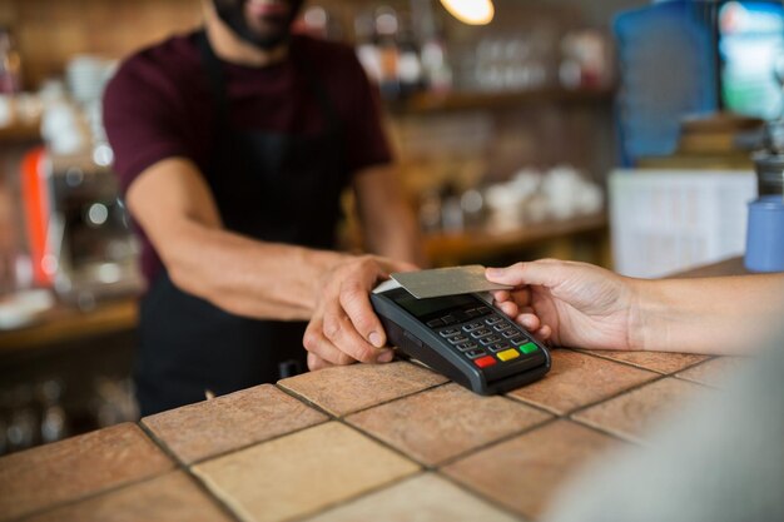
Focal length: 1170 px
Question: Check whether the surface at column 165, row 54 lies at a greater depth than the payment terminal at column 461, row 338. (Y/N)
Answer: Y

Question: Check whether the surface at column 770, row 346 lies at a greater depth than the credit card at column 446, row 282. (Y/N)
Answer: N

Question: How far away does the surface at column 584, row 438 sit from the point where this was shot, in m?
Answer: 0.728

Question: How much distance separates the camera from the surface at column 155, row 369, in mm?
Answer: 1219

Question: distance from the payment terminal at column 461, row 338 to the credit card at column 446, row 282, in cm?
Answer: 5.1

